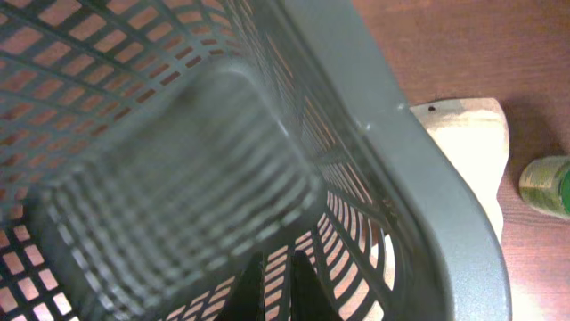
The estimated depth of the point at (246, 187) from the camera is 353 millimetres.
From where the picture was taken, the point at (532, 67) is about 333 millimetres away.
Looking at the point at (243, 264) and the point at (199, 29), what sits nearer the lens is the point at (199, 29).
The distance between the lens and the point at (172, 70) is 336 millimetres.
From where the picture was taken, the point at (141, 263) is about 371 millimetres away.
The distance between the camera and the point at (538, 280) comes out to 336 millimetres.
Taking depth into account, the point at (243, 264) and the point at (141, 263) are 136 millimetres apart.
